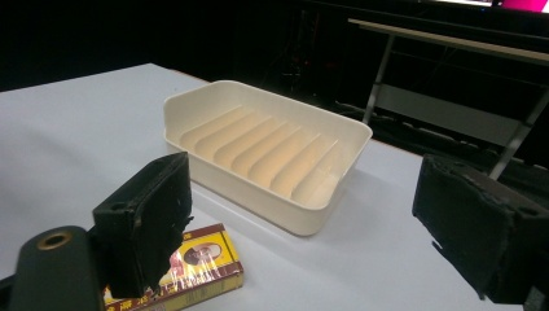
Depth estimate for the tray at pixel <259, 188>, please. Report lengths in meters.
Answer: approx. 0.29 m
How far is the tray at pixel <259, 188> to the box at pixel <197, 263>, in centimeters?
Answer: approx. 9 cm
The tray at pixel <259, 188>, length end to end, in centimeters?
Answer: approx. 25 cm
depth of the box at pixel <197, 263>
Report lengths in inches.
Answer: approx. 9 in
